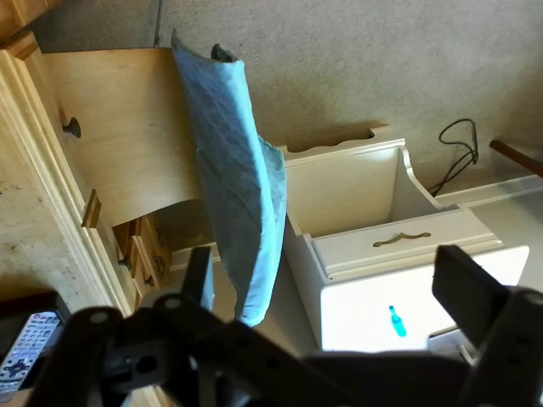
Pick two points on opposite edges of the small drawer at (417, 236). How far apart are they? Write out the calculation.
Real size ~ 40.9 cm
Endpoints: (318, 258), (482, 223)
Size in the image = sqrt((482 - 318)**2 + (258 - 223)**2) = 168 px
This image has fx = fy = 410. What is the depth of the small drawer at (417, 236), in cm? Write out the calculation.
Distance from the camera = focal length * real size / size in the image = 410 * 40.9 / 168 = 99.8 cm
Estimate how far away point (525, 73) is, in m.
1.412
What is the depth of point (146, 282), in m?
1.056
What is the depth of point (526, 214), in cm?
153.5
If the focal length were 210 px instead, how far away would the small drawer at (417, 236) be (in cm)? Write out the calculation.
Distance from the camera = focal length * real size / size in the image = 210 * 40.9 / 168 = 51.1 cm
